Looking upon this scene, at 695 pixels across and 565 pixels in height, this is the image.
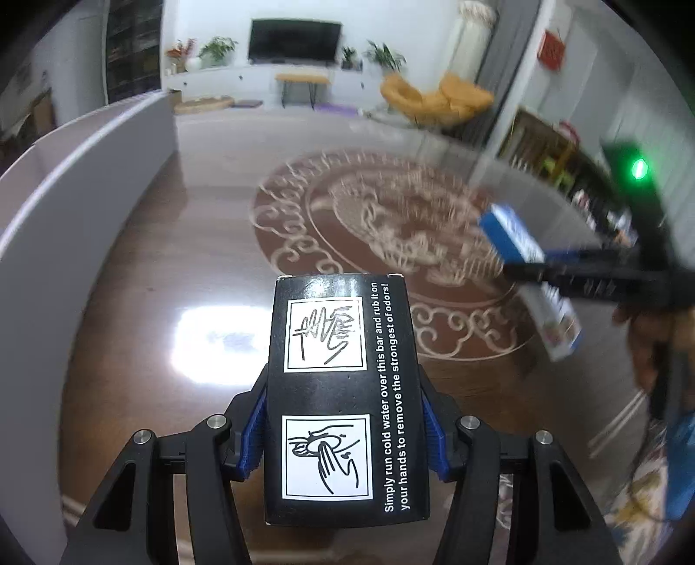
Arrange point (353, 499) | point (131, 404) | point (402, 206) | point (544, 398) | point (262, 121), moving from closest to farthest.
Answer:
point (353, 499)
point (131, 404)
point (544, 398)
point (402, 206)
point (262, 121)

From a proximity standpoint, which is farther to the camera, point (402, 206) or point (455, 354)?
point (402, 206)

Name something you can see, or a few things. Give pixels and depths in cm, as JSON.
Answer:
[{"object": "black box", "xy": [345, 400], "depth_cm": 9.0}]

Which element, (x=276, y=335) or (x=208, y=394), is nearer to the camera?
(x=276, y=335)

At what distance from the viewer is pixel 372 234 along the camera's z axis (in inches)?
10.24

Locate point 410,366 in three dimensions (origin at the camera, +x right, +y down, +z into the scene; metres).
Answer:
(0.026, 0.024, 0.097)

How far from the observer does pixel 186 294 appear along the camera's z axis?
186mm

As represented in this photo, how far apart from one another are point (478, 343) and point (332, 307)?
15.9cm

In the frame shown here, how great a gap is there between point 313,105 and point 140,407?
9.192 feet

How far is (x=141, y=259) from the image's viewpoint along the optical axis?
0.640 feet

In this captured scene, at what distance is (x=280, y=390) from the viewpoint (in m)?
0.092

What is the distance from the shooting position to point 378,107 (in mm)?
2137

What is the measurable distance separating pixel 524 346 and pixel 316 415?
0.741ft

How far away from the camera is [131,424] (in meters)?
0.122

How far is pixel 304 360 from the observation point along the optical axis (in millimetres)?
98

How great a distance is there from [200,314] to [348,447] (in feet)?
0.492

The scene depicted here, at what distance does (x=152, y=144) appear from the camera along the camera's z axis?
0.258 meters

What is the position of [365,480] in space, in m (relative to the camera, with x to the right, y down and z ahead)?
(0.008, 0.058, 0.073)
